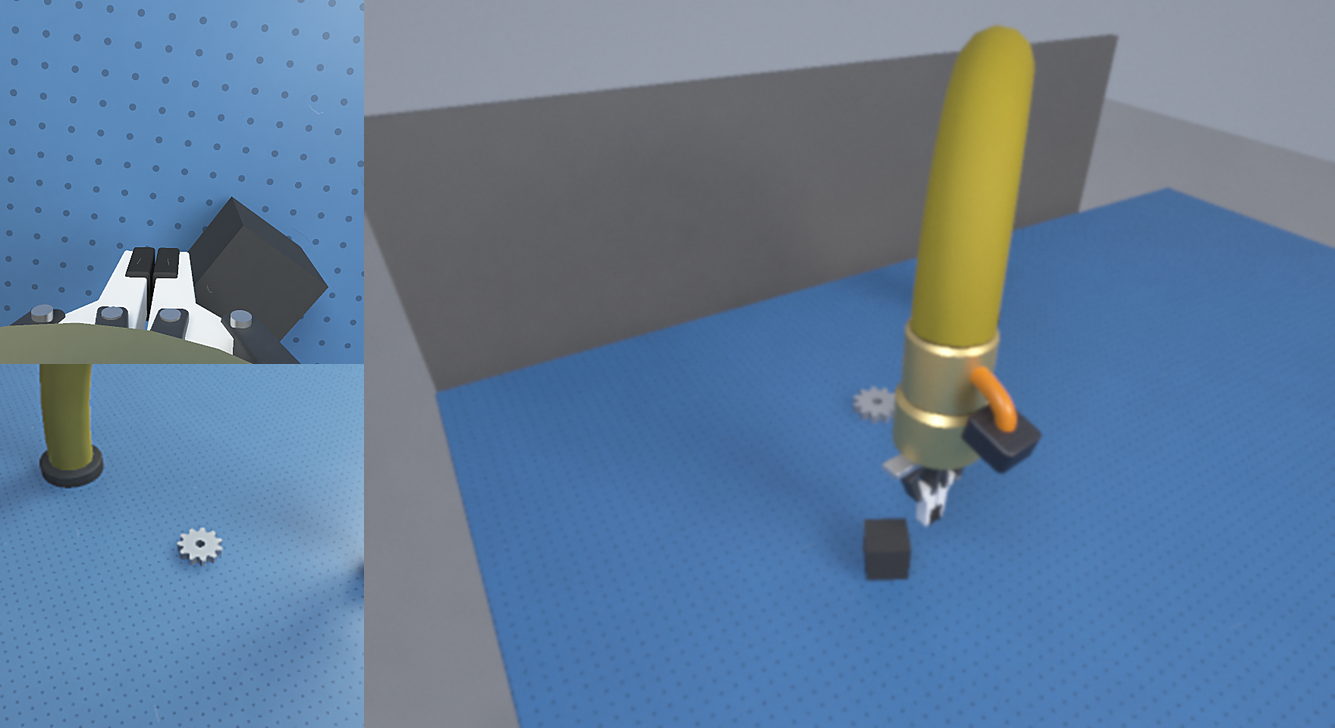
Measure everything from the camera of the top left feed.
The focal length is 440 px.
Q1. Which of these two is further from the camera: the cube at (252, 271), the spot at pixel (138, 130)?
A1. spot at pixel (138, 130)

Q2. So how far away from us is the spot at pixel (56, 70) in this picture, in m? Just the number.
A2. 0.172

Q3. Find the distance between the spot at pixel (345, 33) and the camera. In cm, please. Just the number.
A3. 16.8

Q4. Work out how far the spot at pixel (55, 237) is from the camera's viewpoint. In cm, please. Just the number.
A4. 18.8

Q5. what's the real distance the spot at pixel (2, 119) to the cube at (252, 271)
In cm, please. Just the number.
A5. 11.5

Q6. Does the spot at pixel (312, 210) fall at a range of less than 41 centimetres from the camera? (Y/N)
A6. Y

